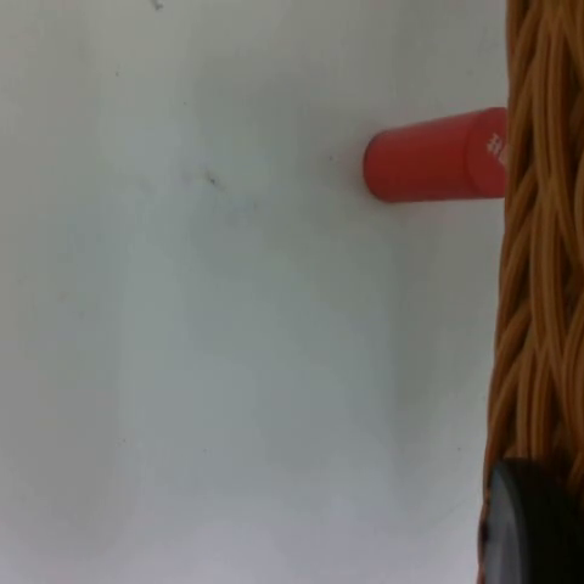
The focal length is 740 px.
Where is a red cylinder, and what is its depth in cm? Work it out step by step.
Pixel: (436, 157)
Endpoints: (433, 120), (437, 199)
Apparent span = sqrt((437 - 433)^2 + (199 - 120)^2) = 79 px
True span: about 2.7 cm
Depth = focal length * true span / apparent span = 740 * 2.7 / 79 = 25.3 cm
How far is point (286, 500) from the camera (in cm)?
28.0
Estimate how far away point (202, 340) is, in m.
0.26
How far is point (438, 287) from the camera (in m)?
0.31
